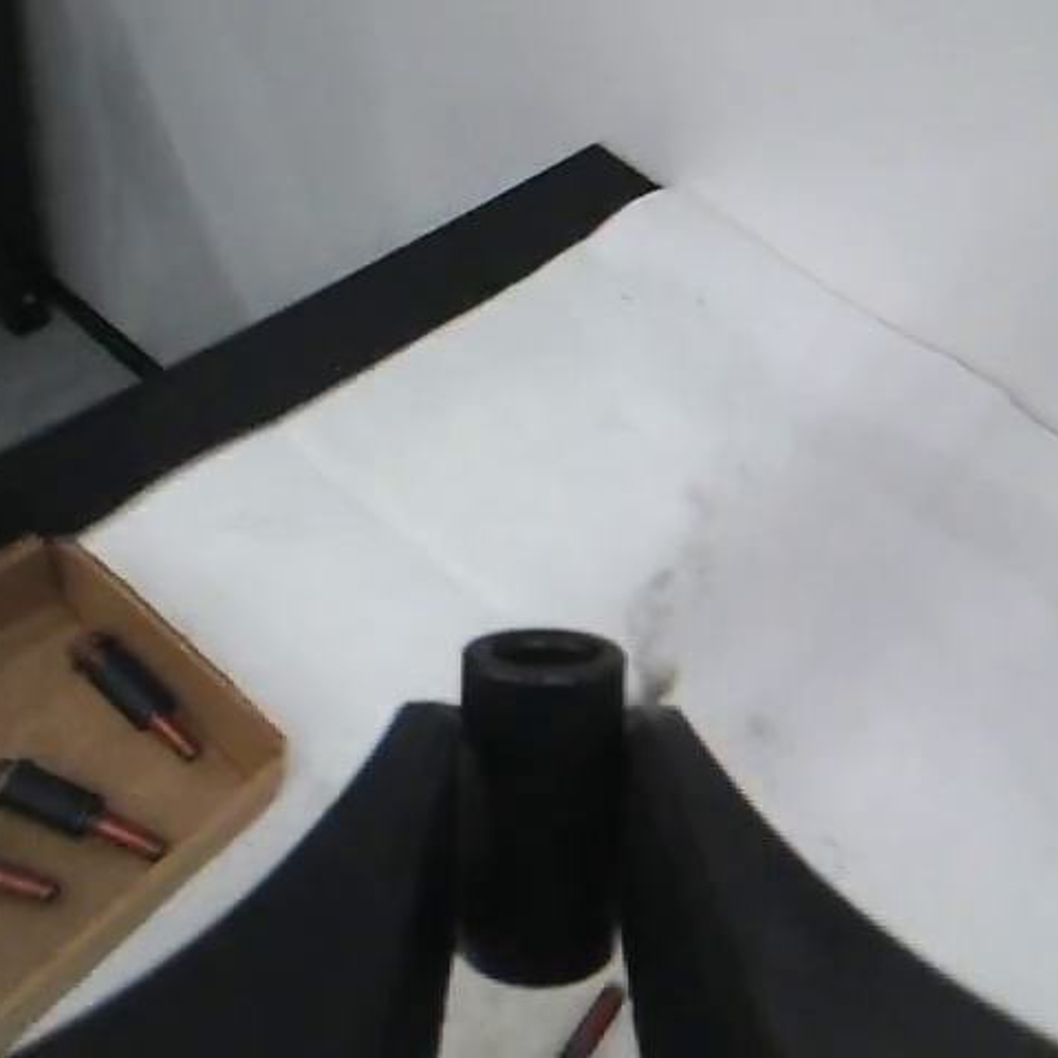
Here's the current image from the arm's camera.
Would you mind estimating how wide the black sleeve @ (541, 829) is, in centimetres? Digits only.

1.6

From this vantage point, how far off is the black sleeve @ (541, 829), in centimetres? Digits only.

10.6

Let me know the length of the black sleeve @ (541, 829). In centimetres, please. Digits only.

3.5

